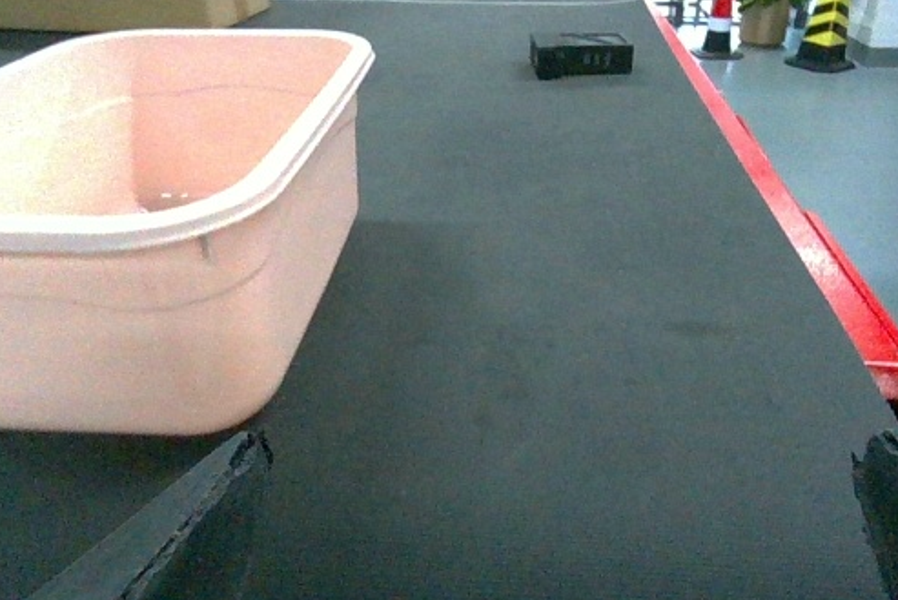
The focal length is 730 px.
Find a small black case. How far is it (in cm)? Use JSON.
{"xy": [581, 53], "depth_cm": 100.8}
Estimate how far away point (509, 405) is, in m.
0.410
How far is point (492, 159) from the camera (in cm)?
74.0
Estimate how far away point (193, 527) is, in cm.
8.2
